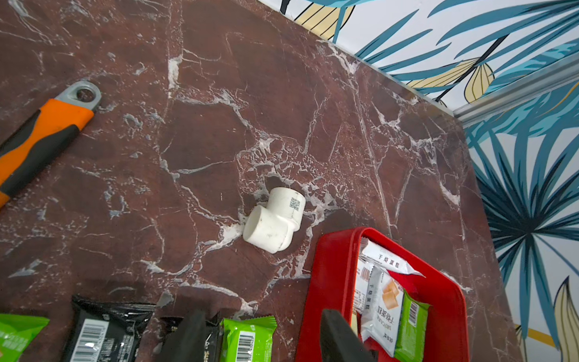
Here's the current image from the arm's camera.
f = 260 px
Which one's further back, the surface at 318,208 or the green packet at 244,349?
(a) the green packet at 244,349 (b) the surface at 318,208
b
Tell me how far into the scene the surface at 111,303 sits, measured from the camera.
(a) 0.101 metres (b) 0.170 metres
b
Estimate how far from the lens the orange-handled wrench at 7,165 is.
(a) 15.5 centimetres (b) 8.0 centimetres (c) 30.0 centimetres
a
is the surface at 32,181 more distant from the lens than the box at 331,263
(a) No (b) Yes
a
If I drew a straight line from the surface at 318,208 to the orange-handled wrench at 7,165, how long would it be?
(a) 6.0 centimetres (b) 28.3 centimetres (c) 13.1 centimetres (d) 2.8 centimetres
b
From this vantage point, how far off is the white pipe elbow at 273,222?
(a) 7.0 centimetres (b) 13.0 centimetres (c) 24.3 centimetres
c
